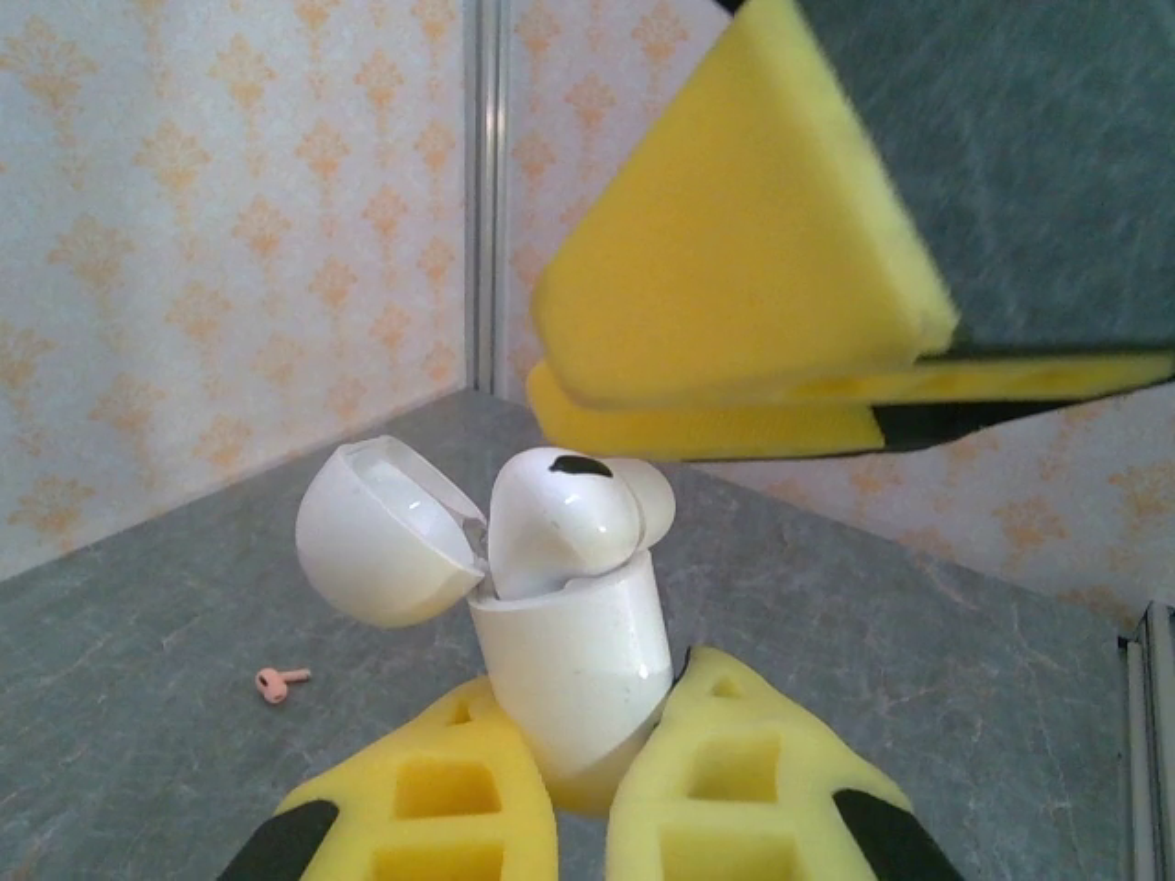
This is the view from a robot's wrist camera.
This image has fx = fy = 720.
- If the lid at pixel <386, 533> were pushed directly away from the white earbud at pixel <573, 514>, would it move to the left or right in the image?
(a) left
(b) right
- a
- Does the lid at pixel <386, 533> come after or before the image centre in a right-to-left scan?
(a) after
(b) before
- a
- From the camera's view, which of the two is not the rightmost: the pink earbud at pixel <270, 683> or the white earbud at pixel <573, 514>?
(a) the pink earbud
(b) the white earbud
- a
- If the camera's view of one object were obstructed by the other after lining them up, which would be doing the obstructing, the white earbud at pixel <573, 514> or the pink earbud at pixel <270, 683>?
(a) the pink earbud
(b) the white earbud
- b
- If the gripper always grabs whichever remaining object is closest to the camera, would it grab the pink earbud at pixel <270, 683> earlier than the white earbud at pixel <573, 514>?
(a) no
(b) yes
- a
